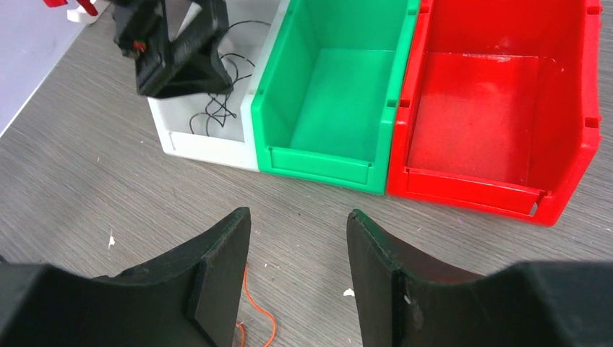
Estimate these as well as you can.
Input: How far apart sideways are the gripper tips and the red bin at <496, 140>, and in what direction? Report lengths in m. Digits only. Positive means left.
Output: -0.178
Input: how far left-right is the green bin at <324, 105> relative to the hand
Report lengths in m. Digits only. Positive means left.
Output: -0.028
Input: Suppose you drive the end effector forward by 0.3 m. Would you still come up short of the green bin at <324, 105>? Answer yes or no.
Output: no
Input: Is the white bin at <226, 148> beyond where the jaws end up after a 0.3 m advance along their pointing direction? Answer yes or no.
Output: no
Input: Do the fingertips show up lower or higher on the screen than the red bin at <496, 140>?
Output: lower
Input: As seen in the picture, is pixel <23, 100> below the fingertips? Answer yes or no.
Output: no
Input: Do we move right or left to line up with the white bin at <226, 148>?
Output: left
